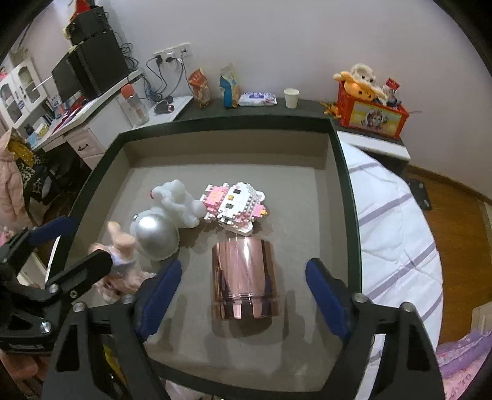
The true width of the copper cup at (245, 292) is 4.2 cm.
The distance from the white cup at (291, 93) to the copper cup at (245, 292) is 92.6 cm.
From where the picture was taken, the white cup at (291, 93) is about 76.4 cm away.
